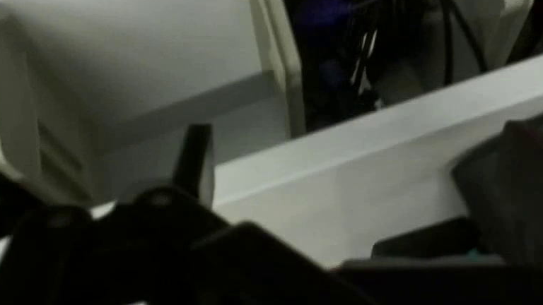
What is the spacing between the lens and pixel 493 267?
91 mm

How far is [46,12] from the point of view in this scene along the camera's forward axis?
486mm

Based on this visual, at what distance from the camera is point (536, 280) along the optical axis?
0.088 metres

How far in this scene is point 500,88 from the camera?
25.0cm

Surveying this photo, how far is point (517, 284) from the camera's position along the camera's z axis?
8.8 cm

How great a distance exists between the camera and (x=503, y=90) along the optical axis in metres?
0.249

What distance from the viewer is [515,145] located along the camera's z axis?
14.5 centimetres

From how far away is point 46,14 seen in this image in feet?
1.598

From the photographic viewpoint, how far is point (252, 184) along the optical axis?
247 mm
